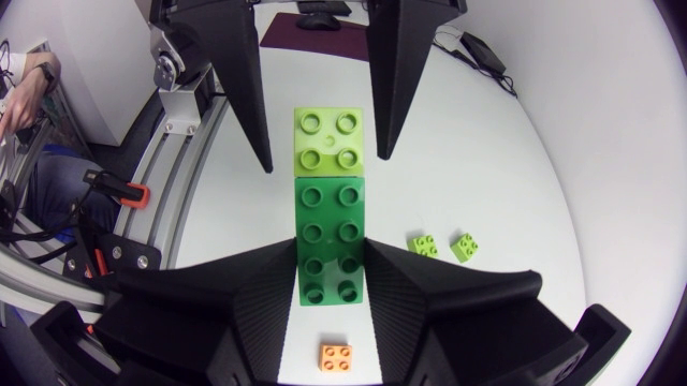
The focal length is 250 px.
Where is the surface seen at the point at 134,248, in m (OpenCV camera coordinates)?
(-0.212, 0.072, 0.188)

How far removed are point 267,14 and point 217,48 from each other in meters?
0.711

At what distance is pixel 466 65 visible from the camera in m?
0.693

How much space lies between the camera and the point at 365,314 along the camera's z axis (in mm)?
251

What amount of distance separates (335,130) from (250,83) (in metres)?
0.042

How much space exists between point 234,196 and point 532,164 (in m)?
0.690

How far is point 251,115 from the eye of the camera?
0.303ft

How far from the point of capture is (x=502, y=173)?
436 millimetres

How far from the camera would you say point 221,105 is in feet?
1.101

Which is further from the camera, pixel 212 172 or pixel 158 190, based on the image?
pixel 212 172

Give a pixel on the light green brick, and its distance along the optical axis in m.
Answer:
[330,140], 0.106 m

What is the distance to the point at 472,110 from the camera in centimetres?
53.2

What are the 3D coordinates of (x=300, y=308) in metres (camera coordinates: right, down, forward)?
(-0.038, 0.141, 0.243)

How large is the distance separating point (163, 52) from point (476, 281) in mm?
311

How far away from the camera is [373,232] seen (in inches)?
12.20

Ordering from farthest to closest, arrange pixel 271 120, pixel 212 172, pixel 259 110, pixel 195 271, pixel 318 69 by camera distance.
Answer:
pixel 318 69 → pixel 271 120 → pixel 212 172 → pixel 259 110 → pixel 195 271

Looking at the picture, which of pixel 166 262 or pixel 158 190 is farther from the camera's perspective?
pixel 158 190

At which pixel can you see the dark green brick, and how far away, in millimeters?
[331,209], 107 millimeters

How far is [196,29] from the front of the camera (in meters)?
0.070
